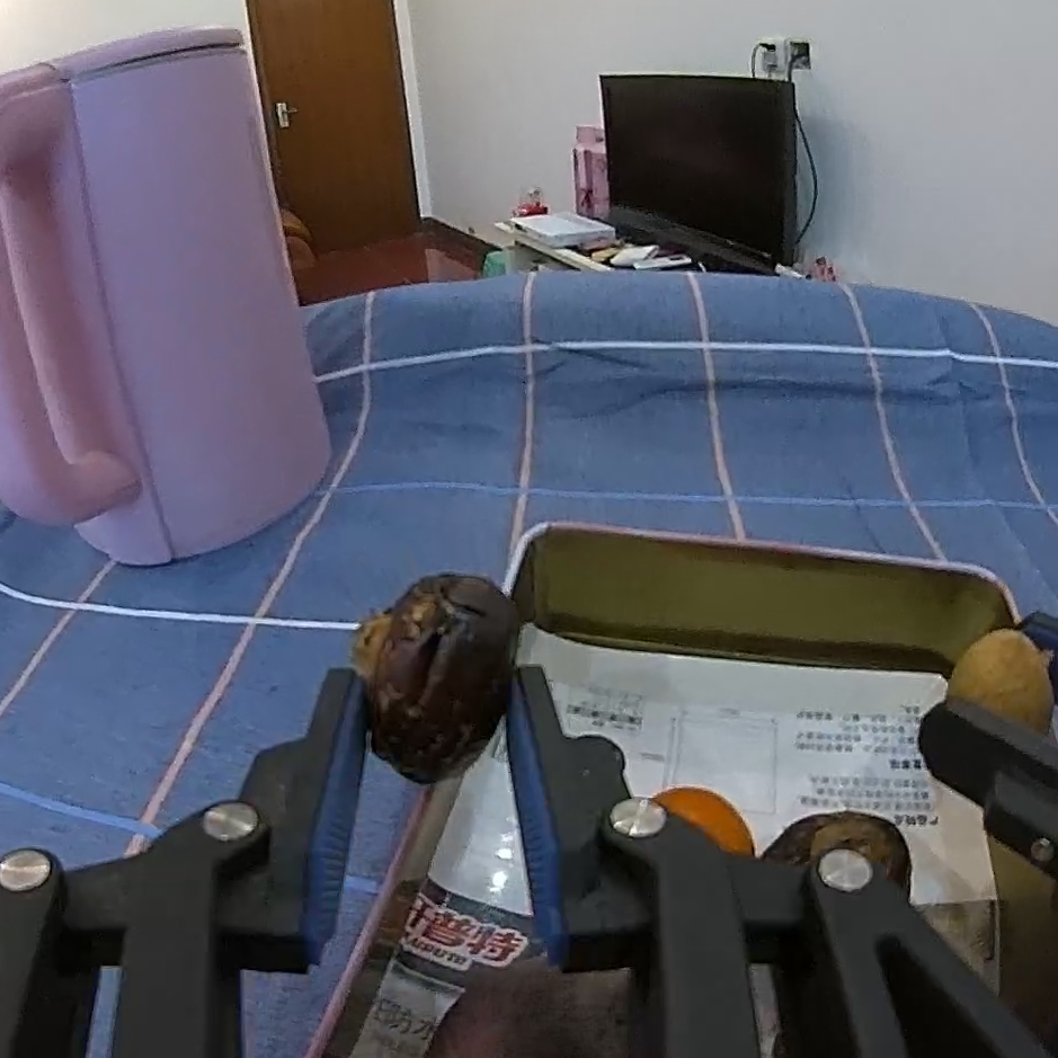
### Would you advise leaving a bigger empty area for the pink kettle than for the dark brown wrinkled fruit located at (438,688) on a desk?
yes

### Reading the image from left to right, which do you come to first, the pink kettle or the dark brown wrinkled fruit located at (438,688)?
the pink kettle

### If one were laid flat on top of the other, which could end up completely hidden from above, the pink kettle or the dark brown wrinkled fruit located at (438,688)?
the dark brown wrinkled fruit

### Suppose the dark brown wrinkled fruit located at (438,688) leans over sideways onto the pink kettle. Which side of the dark brown wrinkled fruit located at (438,688) should be propped, right or left, camera's view?
left

### If you index the photo as a matrix with rows counted from the top, does the pink kettle sit in a later row than the dark brown wrinkled fruit located at (438,688)?
no

